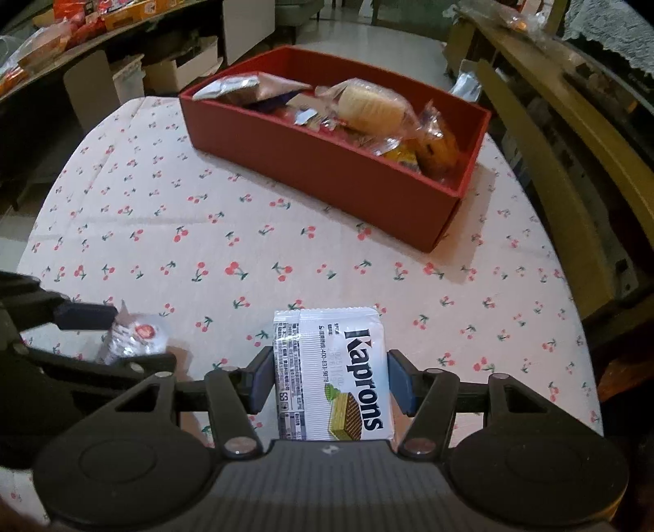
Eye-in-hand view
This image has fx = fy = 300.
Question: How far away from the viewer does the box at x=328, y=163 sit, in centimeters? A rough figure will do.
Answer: 22 centimeters

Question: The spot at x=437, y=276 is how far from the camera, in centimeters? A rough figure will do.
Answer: 24 centimeters

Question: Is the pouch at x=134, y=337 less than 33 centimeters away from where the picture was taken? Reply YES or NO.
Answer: YES

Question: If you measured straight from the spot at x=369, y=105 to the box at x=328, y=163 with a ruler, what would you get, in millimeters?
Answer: 67 millimeters

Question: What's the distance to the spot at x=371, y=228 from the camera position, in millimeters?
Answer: 255 millimeters

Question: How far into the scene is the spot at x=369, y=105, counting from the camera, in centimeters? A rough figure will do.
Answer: 22 centimeters

